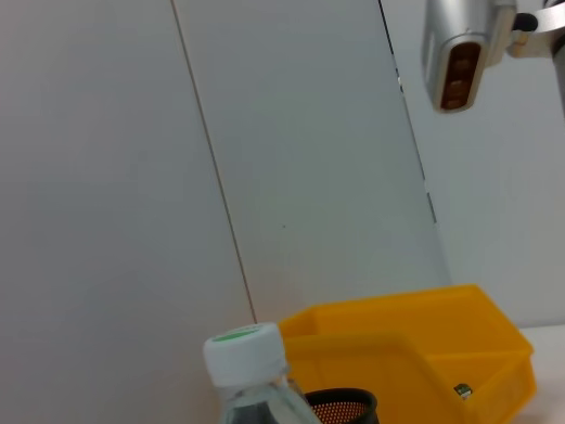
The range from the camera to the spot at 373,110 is 87.3 centimetres.
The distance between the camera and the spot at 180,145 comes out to 60.1 centimetres.
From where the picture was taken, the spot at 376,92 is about 88.9 centimetres away.
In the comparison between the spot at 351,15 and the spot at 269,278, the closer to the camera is the spot at 269,278.
